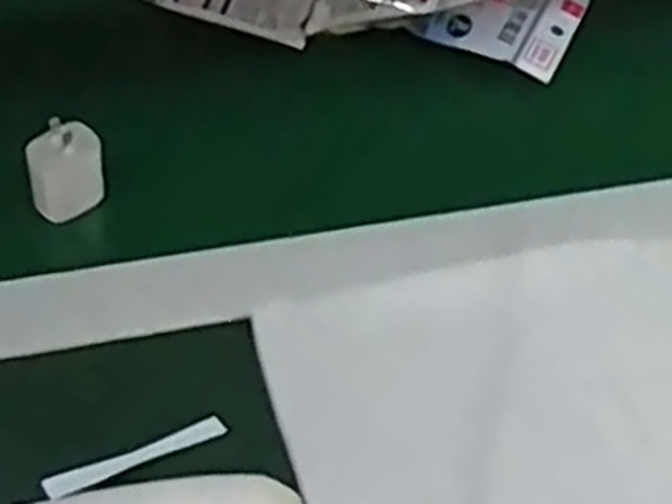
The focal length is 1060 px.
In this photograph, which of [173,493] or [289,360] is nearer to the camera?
[173,493]

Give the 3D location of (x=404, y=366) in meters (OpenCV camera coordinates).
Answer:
(0.035, 0.059, 0.561)

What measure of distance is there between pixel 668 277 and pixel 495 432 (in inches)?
5.38

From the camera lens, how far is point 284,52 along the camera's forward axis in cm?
73.0

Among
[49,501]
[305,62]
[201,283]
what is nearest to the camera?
[49,501]

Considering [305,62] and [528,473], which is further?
[305,62]

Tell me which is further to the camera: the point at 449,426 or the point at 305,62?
the point at 305,62

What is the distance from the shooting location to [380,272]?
23.35 inches

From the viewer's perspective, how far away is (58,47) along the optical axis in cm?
77.1

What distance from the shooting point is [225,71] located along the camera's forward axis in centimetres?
73.4

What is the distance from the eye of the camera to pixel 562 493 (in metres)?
0.516

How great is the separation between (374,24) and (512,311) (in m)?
0.255

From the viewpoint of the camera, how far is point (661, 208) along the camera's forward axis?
25.79 inches

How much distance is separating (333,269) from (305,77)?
18.4cm

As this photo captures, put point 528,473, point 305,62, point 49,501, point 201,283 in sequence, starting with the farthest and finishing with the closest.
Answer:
point 305,62 → point 201,283 → point 528,473 → point 49,501

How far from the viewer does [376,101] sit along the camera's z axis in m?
0.715

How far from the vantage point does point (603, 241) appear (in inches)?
24.01

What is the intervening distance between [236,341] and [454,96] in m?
0.252

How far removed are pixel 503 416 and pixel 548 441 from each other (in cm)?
2.5

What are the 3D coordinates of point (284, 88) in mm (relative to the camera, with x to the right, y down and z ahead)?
(-35, -112, 728)

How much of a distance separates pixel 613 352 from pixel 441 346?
0.085 m

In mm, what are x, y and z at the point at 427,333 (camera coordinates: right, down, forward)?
(47, 43, 569)

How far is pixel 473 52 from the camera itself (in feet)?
2.378
